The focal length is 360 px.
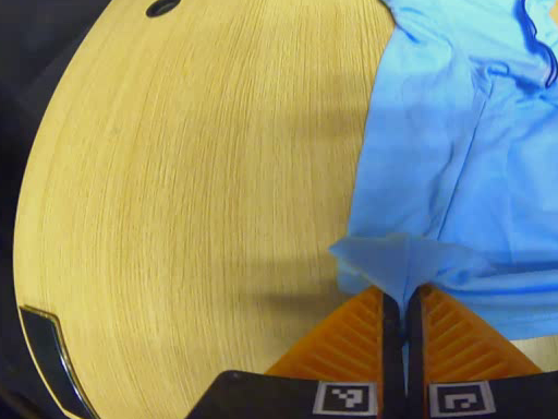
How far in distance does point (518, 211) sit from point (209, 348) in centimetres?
24.3

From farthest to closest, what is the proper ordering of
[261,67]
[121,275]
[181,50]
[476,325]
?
[181,50], [261,67], [121,275], [476,325]

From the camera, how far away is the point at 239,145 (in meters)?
0.283

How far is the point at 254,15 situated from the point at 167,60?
4.64 inches

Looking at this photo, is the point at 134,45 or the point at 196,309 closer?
the point at 196,309

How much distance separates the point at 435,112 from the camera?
23.7 cm

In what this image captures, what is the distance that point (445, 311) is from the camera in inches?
4.70

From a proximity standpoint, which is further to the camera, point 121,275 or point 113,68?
point 113,68

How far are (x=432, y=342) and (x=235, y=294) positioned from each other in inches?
6.32

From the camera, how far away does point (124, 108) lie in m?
0.346

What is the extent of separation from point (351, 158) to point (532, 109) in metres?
0.155

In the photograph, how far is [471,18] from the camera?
9.92 inches

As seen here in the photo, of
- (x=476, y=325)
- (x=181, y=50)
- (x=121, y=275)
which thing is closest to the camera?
(x=476, y=325)

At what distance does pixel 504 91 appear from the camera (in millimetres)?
216

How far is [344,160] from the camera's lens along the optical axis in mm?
252

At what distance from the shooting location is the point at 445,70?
0.246 meters

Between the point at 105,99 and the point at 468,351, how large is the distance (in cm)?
42.6

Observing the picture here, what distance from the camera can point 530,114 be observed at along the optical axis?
0.209m

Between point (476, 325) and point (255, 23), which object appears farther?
point (255, 23)

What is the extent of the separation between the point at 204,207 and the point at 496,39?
30.6 centimetres

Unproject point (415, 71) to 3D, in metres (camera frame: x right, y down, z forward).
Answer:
(0.112, -0.133, 0.256)

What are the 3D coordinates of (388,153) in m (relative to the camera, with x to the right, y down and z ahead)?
(0.079, -0.046, 0.240)

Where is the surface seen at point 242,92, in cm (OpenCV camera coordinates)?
(-3.9, -11.8, 30.6)
